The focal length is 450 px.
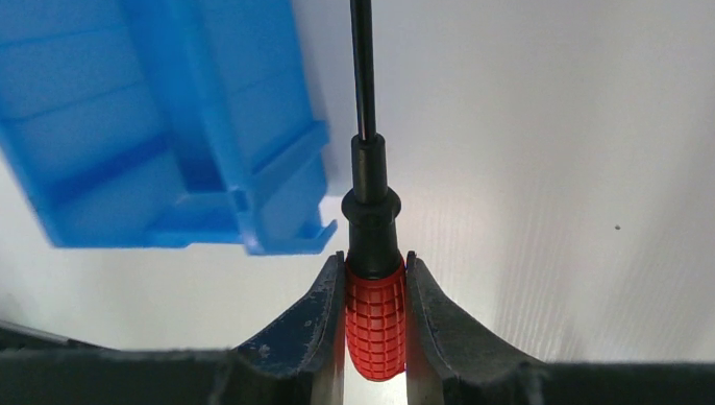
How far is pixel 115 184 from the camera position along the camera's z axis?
31.4cm

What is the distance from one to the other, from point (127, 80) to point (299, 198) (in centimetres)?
15.5

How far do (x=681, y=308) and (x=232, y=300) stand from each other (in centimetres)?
36.4

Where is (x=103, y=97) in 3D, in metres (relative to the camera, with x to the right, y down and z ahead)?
(-0.168, -0.069, 0.307)

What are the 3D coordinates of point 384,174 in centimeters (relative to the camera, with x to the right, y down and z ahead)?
(0.7, -0.7, 12.0)

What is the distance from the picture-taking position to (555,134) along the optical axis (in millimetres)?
265

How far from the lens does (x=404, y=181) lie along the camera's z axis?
1.022 feet

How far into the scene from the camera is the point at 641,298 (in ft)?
0.966

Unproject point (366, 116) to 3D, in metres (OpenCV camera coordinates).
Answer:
(0.002, -0.021, 0.111)

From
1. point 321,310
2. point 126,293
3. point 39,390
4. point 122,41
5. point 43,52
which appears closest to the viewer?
point 39,390

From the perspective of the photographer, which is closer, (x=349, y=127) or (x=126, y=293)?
(x=349, y=127)

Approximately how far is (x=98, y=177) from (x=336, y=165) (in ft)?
0.513

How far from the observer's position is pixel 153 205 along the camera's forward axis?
345 mm

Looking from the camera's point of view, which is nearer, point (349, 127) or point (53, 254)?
point (349, 127)

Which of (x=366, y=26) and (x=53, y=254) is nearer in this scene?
(x=366, y=26)

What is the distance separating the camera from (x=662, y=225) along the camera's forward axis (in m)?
0.268

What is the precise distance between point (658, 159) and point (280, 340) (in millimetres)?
261

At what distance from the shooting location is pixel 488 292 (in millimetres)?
333

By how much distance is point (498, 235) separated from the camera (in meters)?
0.308

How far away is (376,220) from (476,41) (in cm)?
17.7

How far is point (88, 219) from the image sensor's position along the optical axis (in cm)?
29.6

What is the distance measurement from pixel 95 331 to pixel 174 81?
34.7cm

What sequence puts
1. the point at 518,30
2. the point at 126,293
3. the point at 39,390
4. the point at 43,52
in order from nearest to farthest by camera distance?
the point at 39,390 → the point at 518,30 → the point at 43,52 → the point at 126,293
